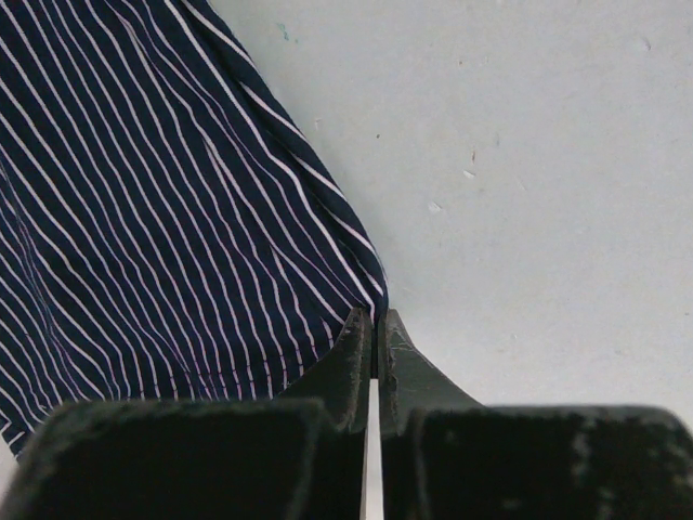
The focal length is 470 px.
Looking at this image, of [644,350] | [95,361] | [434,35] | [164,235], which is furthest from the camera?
[95,361]

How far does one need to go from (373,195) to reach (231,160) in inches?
1.69

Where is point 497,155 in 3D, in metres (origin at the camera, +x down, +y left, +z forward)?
(-0.027, -0.039, 0.118)

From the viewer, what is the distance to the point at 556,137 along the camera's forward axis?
111 mm

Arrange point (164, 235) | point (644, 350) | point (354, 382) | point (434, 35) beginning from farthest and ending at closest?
point (164, 235) → point (644, 350) → point (434, 35) → point (354, 382)

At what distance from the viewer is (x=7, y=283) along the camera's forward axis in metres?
0.196

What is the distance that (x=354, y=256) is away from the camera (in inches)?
5.65

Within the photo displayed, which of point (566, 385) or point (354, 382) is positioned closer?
point (354, 382)

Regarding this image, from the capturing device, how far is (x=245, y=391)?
0.180 meters

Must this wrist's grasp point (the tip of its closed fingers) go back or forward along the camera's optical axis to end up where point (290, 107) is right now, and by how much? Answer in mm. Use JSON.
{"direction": "back", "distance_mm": 20}

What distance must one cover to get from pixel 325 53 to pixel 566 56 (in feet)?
0.191

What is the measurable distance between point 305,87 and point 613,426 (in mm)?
113

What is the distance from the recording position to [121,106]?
14.2 cm

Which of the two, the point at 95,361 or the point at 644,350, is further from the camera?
the point at 95,361

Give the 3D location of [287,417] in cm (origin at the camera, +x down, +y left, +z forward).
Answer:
(1.2, 0.4, 3.4)

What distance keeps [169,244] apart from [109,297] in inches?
1.59

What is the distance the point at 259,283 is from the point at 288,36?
0.075m

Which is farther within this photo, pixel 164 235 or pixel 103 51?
pixel 164 235

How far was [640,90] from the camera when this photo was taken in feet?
0.330

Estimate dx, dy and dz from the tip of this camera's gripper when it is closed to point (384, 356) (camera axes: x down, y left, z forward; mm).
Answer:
(3, 2, -44)

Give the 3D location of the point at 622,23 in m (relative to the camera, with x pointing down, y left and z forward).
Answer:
(-0.051, -0.060, 0.096)

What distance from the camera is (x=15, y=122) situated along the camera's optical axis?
0.510ft

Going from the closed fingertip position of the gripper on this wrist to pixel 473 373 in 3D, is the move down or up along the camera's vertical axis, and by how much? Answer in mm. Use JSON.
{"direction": "down", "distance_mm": 19}

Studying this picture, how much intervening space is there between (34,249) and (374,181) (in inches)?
5.29

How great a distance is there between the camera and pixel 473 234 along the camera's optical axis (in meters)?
0.130

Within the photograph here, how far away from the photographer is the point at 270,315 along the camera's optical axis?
16.1cm

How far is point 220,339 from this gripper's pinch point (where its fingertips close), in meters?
0.061
